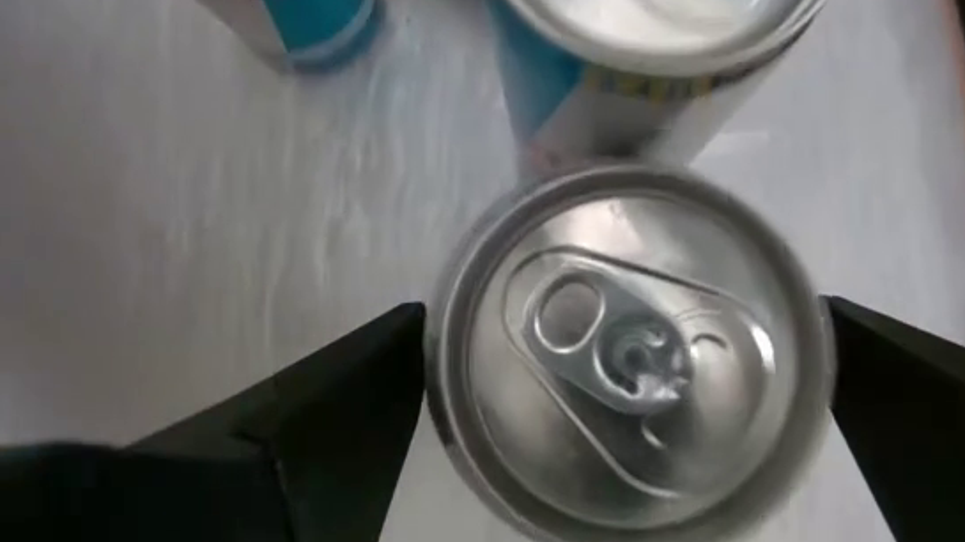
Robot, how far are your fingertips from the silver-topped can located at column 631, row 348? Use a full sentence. The straight-line distance between the gripper tips and the silver-topped can located at column 631, row 348 is 23 millimetres.
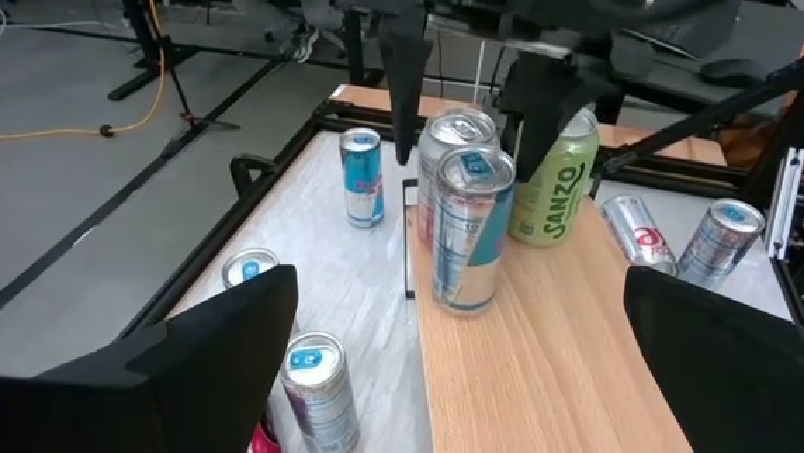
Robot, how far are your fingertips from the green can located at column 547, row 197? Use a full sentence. The straight-line distance between the gripper tips and the green can located at column 547, row 197 is 291 millimetres.
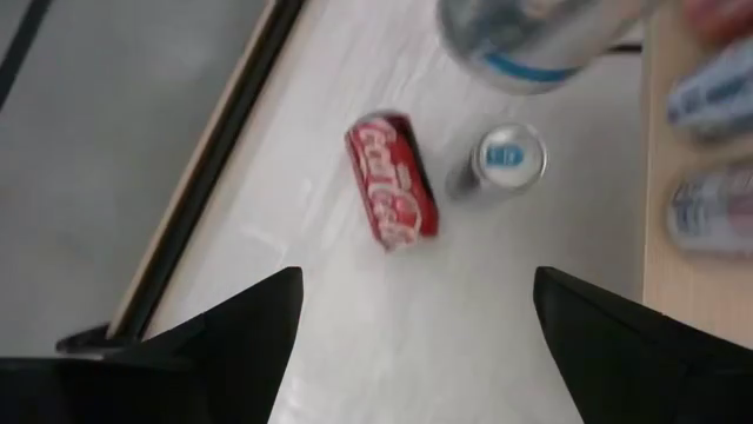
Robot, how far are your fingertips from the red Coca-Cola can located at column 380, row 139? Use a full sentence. The straight-line distance between the gripper tips and the red Coca-Cola can located at column 380, row 139 is 239 millimetres.
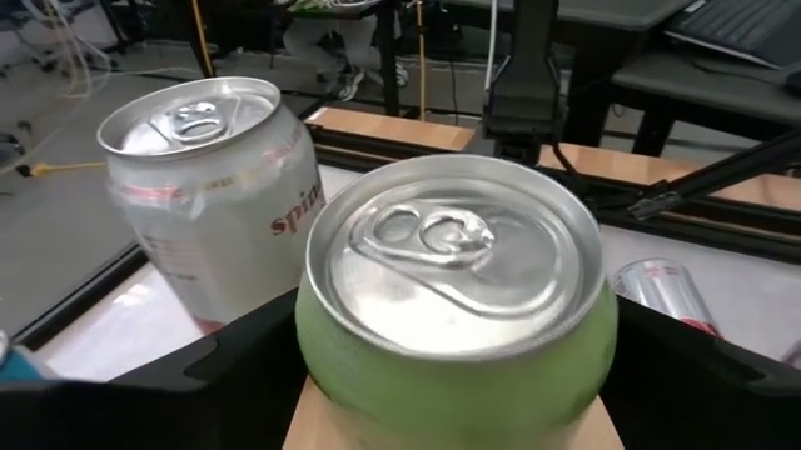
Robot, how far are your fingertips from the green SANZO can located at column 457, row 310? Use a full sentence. The straight-line distance between the gripper tips and the green SANZO can located at column 457, row 310 is 41 millimetres.
